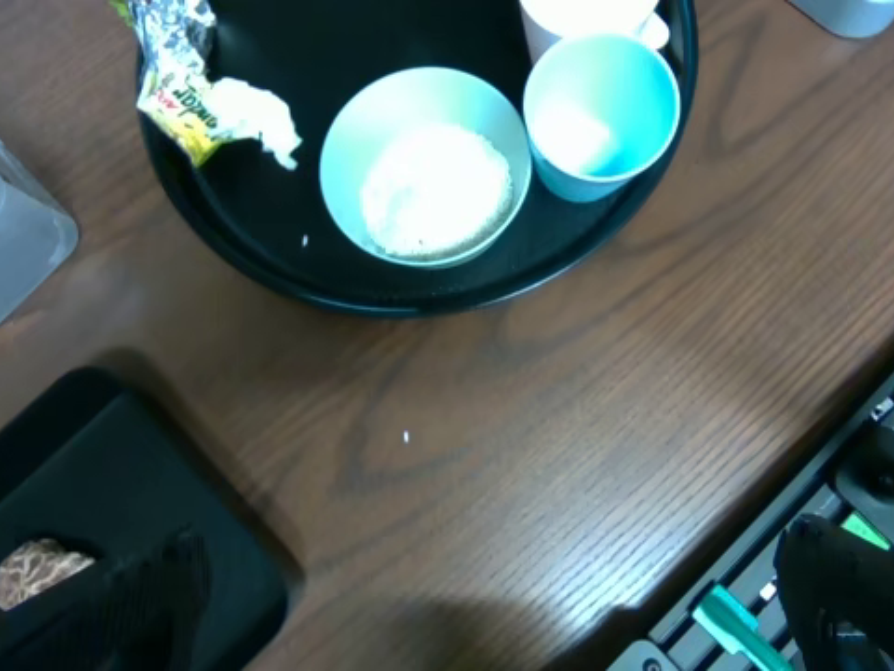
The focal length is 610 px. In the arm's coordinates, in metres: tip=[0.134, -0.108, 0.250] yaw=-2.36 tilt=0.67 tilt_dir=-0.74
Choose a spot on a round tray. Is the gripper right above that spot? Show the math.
Round tray: pixel (310, 49)
Where the gripper would land: (506, 489)
Offset right in the image ≈ -0.135 m
Offset up in the image ≈ 0.287 m
Image right, in the arm's axes = (cos(yaw), sin(yaw)) = (cos(-2.36), sin(-2.36)) = (-0.710, -0.704)
Image up, in the arm's axes = (-sin(yaw), cos(yaw)) = (0.704, -0.710)
Move = offset right × image right + offset up × image up = -0.135 × (-0.710, -0.704) + 0.287 × (0.704, -0.710) = (0.298, -0.109) m
Target = tip + move = (0.134, -0.108) + (0.298, -0.109) = (0.432, -0.217) m
Distance to move = √(0.298² + (-0.109)²) = 0.317 m
Lined up (within 0.02 m)? 0.317 ≥ 0.02, so no
